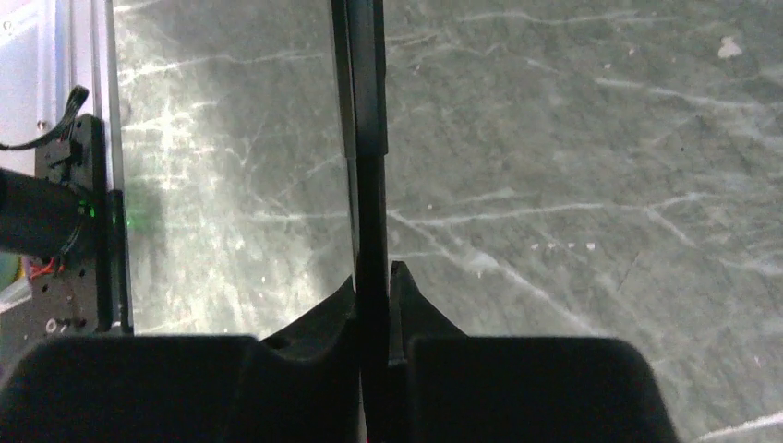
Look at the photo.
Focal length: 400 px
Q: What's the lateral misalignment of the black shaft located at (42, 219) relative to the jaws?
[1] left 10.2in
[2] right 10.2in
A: 1
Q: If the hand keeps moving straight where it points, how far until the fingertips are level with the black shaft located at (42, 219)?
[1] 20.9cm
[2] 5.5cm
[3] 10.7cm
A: 3
